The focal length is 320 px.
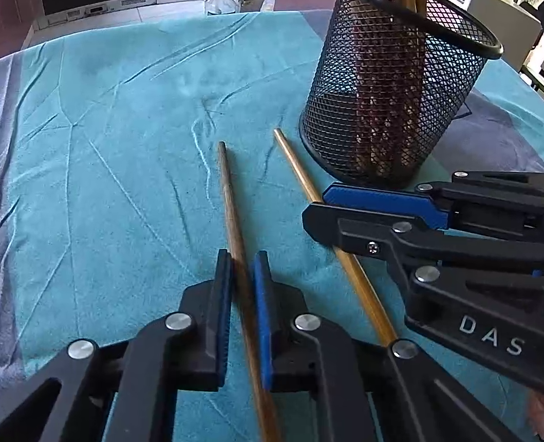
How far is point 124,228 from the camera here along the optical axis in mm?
115

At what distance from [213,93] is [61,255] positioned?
120 mm

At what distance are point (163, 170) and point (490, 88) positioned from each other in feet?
1.116

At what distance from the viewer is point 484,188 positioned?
0.114 meters

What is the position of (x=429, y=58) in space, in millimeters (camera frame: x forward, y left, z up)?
(93, -59, 56)

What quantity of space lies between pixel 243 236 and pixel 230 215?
10mm

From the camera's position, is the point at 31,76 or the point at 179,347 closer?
the point at 179,347

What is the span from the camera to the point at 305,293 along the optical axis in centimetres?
11.8

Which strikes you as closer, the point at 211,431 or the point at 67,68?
the point at 211,431

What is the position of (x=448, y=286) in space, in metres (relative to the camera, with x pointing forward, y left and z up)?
(0.072, -0.046, -0.018)

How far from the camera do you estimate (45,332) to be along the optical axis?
0.087 m

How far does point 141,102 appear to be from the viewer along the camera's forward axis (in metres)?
0.153

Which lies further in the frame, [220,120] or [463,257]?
[220,120]

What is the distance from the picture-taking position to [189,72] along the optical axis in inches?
6.88

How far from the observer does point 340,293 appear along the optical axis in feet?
0.395

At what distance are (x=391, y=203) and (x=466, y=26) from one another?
0.100 m

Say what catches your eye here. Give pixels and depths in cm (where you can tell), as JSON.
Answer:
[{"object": "teal-clothed bench", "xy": [114, 137], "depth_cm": 13.7}, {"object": "mesh holder", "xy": [385, 91]}, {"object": "darker chopstick", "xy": [229, 200], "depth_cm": 13.0}]

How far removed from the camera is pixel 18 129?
126mm
